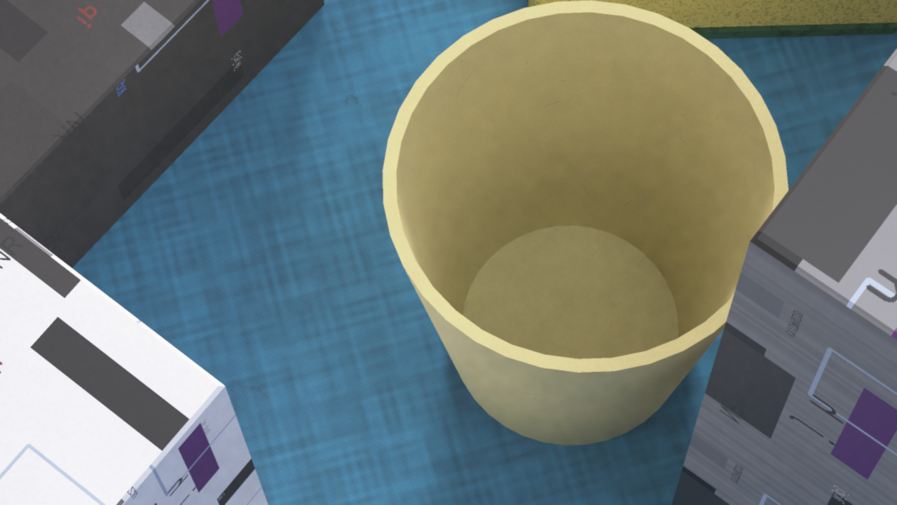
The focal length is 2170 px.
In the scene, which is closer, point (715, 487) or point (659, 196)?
point (715, 487)

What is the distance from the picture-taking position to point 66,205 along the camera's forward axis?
1.808 ft

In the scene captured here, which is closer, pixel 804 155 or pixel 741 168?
pixel 741 168

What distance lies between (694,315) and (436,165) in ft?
0.270

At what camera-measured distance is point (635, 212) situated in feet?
1.842

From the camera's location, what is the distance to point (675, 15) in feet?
1.927

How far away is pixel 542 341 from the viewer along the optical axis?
566mm

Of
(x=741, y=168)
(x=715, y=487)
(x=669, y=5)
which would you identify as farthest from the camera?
(x=669, y=5)

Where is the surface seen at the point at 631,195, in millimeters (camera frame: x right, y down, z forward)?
(47, -15, 556)

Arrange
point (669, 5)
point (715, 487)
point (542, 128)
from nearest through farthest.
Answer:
point (715, 487)
point (542, 128)
point (669, 5)

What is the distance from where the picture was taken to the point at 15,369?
0.402 m

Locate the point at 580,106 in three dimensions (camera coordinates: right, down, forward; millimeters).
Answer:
(32, -36, 528)

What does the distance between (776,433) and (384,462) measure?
0.540 ft

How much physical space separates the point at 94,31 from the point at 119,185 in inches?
1.98

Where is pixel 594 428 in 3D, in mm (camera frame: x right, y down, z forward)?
(36, 43, 535)

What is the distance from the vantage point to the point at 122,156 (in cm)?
56.0

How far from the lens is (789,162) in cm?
58.8

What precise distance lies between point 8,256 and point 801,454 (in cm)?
15.6

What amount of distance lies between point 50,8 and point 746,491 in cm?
21.3

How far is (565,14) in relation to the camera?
0.495m

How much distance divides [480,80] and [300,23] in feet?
0.361

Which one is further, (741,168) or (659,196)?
(659,196)

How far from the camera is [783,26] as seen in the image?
59.6 cm
